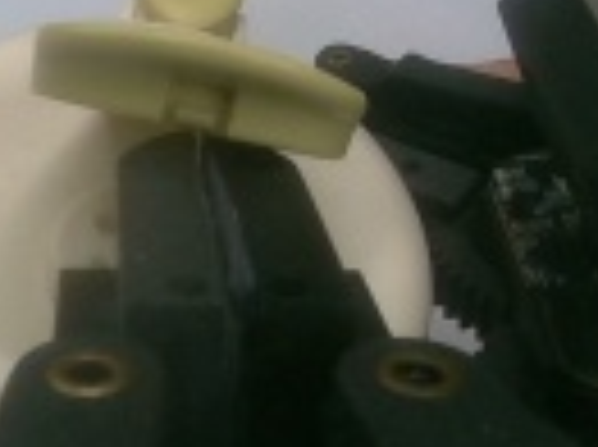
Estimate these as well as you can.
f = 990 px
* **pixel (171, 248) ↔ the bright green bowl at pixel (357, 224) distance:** Not in this picture
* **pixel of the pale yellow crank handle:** (194, 79)
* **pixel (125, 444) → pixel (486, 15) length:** 34 centimetres
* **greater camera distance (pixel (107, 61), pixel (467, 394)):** Pixel (107, 61)
